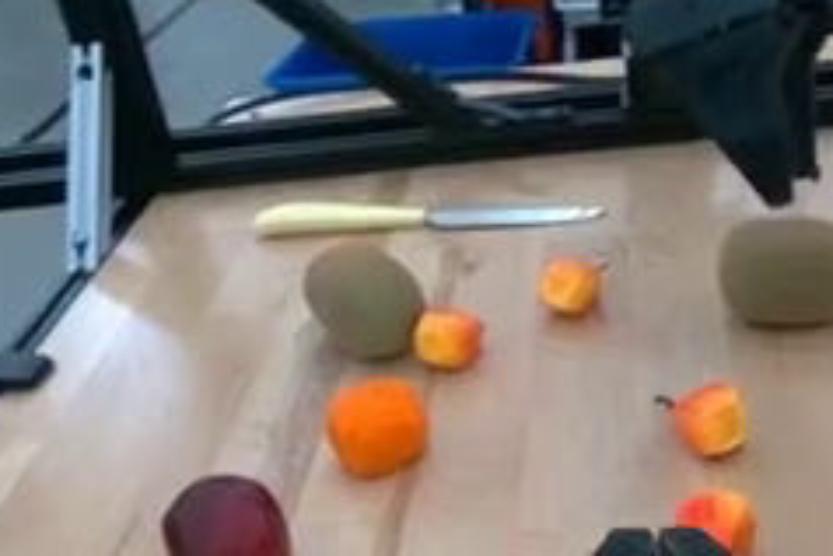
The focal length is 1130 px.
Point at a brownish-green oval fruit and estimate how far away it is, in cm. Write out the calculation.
Position in the image: (796, 257)
Opposite edges: (794, 218), (794, 326)
Size in the image = 326 - 218 = 108 px
Physical size ≈ 5.0 cm
Distance from the camera = focal length * physical size / size in the image = 1130 * 5.0 / 108 = 52.3 cm
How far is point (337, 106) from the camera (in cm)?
86.1
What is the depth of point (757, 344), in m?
0.53
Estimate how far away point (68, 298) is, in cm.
66.0
